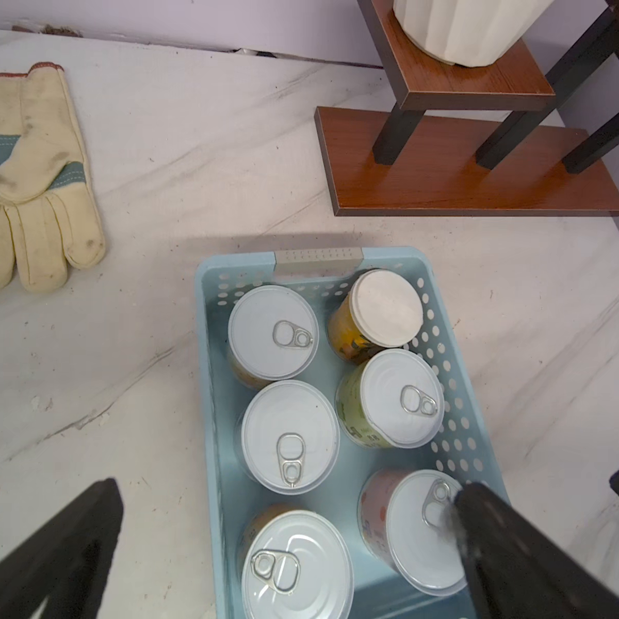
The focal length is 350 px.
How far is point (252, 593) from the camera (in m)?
0.221
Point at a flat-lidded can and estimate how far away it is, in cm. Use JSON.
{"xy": [274, 336], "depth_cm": 28.3}
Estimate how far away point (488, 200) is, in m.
0.465
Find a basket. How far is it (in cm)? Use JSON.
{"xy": [319, 274], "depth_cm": 31.1}
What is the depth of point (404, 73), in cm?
28.0
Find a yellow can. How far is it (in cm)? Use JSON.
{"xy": [377, 319], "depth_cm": 29.3}
